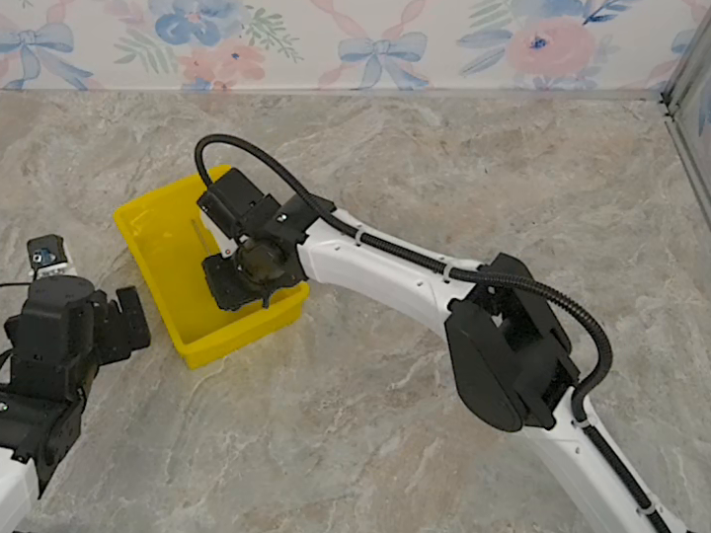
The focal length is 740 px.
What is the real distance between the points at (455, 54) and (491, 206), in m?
0.271
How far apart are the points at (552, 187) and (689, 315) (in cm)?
25.1
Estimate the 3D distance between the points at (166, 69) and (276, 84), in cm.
18.5
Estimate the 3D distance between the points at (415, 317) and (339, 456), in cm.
29.9
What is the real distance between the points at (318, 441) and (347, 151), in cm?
45.3
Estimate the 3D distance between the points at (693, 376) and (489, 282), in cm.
47.3
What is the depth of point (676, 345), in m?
0.947
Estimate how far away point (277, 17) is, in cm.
115.0
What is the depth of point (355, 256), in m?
0.681
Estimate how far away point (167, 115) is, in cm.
120.0
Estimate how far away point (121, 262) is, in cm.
102.6
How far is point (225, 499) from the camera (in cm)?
83.4
